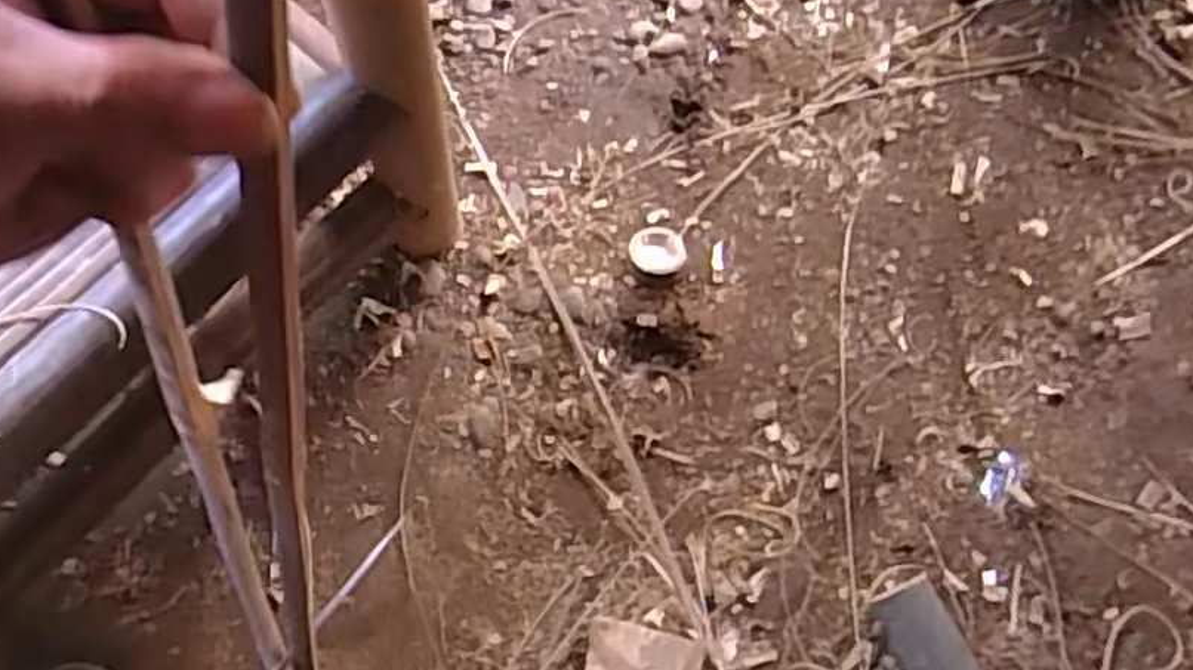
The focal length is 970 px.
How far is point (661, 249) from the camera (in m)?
1.08
